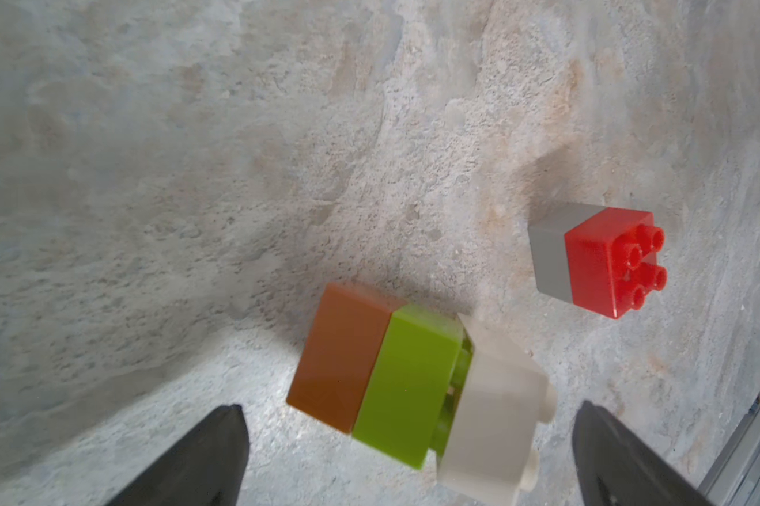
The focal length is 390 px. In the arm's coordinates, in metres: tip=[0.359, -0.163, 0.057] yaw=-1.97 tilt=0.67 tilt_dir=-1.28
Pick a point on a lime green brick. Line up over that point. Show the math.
Lime green brick: at (422, 343)
Going straight down, the gripper lands at: (412, 420)
Error right in the picture ≈ 0.004 m
Error up in the picture ≈ 0.017 m
Picture right, in the arm's axes = (cos(yaw), sin(yaw)) = (cos(-1.97), sin(-1.97)) = (-0.389, -0.921)
Picture up, in the arm's axes = (-sin(yaw), cos(yaw)) = (0.921, -0.389)
Move = error right × picture right + error up × picture up = 0.004 × (-0.389, -0.921) + 0.017 × (0.921, -0.389) = (0.014, -0.010) m
Target = tip + move = (0.359, -0.163) + (0.014, -0.010) = (0.373, -0.173) m
Distance to move = √(0.014² + (-0.010)²) = 0.017 m
Already lined up (within 0.02 m)? 0.017 < 0.02, so yes
